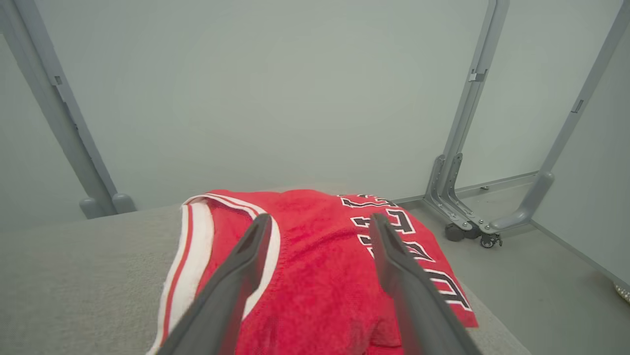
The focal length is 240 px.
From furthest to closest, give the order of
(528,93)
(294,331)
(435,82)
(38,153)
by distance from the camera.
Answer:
(528,93)
(435,82)
(38,153)
(294,331)

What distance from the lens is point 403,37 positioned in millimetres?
603

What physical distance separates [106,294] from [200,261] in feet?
0.382

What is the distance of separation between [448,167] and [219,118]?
0.764m

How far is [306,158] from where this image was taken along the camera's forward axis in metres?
0.697

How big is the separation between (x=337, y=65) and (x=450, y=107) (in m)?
0.410

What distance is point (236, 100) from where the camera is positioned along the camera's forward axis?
1.849ft

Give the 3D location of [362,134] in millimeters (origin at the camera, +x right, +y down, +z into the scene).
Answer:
(147, -182, 713)

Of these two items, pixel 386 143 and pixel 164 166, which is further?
pixel 386 143

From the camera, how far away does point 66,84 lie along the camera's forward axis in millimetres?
453

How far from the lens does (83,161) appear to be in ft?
1.759

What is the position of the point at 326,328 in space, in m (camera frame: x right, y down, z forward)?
(0.008, 0.075, 0.136)

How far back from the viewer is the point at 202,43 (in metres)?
0.489

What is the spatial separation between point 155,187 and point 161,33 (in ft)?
1.127

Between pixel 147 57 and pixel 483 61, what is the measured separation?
86.2 centimetres

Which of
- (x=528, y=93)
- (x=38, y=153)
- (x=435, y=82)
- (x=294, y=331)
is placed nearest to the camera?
(x=294, y=331)

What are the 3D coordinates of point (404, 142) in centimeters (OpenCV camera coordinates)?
(29.5, -17.2, 77.6)

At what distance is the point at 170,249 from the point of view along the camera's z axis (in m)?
0.255

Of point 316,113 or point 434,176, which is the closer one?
point 316,113

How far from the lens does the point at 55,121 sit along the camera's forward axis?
48.0 centimetres

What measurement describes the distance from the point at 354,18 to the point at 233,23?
0.271 meters

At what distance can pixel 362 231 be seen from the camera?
0.191 meters
